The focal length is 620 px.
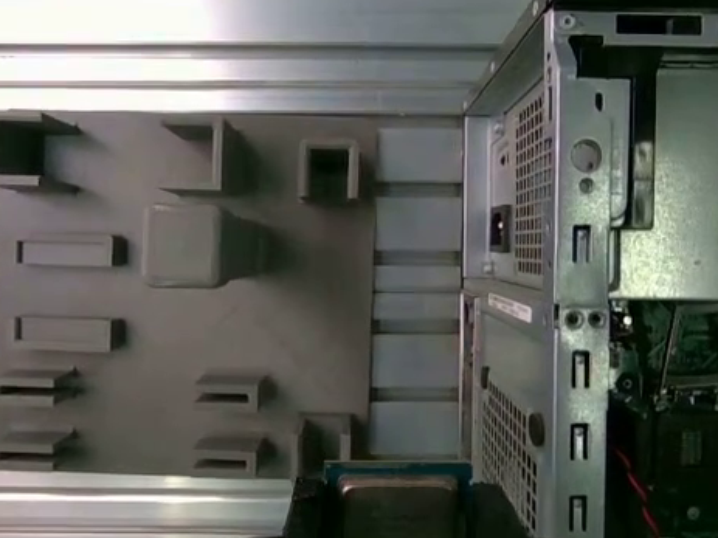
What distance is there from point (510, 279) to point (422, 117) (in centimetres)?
11.7

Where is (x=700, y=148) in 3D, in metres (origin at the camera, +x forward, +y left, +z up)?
(0.196, -0.111, 0.039)

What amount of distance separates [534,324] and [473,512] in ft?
0.255

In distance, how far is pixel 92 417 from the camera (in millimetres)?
353

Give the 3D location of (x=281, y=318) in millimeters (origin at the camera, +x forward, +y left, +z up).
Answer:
(351, 44, -28)

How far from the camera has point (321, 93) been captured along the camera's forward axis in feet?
1.158

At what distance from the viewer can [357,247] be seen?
350 millimetres

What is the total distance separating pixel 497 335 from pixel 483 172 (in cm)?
11.7

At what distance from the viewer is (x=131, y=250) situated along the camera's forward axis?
35.0 centimetres

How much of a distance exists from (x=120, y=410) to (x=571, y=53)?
0.301 m

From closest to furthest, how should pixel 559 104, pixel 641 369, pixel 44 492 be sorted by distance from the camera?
pixel 559 104
pixel 641 369
pixel 44 492

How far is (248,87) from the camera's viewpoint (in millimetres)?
353

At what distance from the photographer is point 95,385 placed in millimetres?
352

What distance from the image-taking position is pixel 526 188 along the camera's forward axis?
270 mm

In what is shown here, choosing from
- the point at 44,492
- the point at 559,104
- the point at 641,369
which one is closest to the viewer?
the point at 559,104

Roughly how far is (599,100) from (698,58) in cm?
4.0

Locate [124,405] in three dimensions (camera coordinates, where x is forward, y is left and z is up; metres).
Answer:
(0.353, 0.134, -0.078)

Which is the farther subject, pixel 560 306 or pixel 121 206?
pixel 121 206

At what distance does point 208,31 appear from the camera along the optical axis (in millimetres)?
352

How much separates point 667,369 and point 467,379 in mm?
114

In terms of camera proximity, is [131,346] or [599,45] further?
[131,346]

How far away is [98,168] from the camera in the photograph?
0.348m
